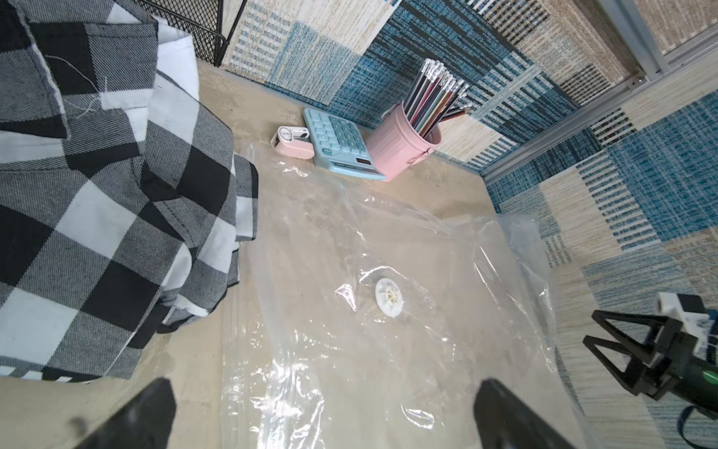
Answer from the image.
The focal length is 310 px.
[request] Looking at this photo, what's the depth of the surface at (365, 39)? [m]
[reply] Along the camera's viewing axis, the surface at (365, 39) is 0.491 metres out.
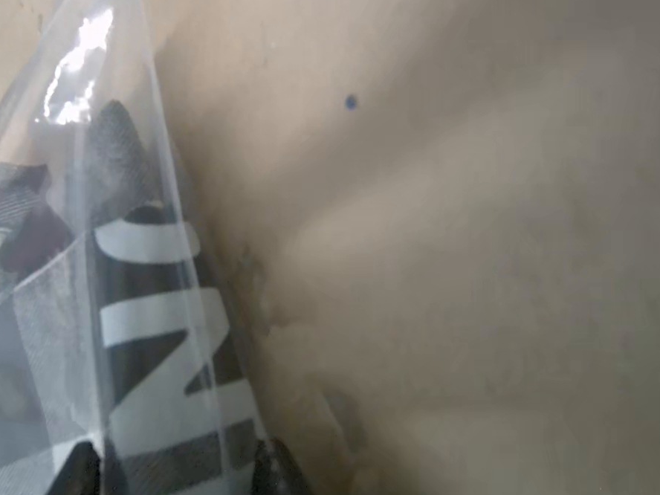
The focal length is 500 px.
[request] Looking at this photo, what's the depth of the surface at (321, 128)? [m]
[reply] Along the camera's viewing axis, the surface at (321, 128) is 0.099 metres out.
